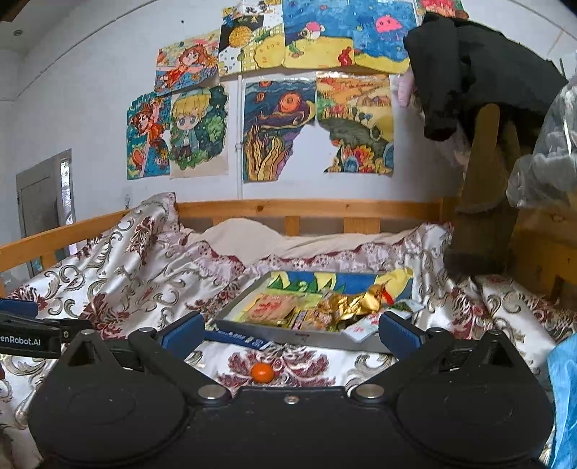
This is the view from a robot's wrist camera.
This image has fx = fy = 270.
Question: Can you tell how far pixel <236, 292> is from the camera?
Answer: About 644 millimetres.

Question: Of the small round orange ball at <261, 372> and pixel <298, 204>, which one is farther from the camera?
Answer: Pixel <298, 204>.

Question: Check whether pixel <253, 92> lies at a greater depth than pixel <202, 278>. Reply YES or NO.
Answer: YES.

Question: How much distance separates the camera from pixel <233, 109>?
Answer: About 880 millimetres.

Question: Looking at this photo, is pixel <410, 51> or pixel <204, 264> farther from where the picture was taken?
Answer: Pixel <204, 264>.

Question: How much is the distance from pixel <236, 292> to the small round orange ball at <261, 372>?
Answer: About 301 millimetres.

